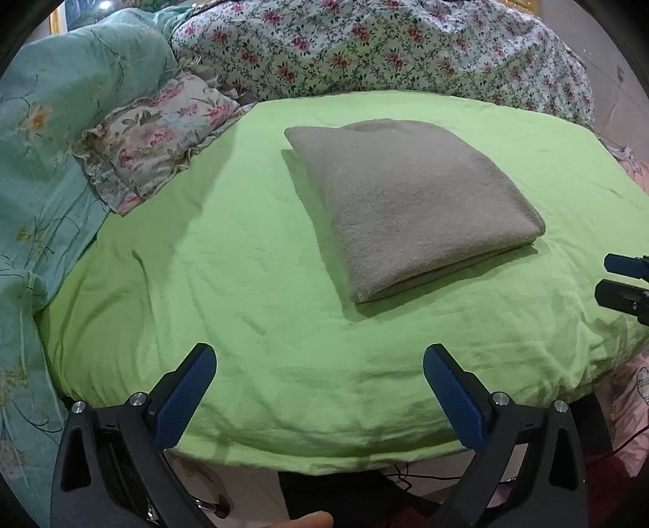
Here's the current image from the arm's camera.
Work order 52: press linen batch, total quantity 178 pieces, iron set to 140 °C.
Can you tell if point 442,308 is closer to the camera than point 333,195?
Yes.

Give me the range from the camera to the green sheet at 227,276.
24.0 cm.

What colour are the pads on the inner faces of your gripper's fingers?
Dark blue

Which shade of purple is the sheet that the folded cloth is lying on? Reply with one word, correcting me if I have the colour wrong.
Green

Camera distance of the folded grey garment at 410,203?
21.8 cm.

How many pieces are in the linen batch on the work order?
The linen batch has 178 pieces.

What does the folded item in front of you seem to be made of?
It seems to be made of soft, fuzzy fabric.

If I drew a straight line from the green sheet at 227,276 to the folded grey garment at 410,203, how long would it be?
19.1 cm.

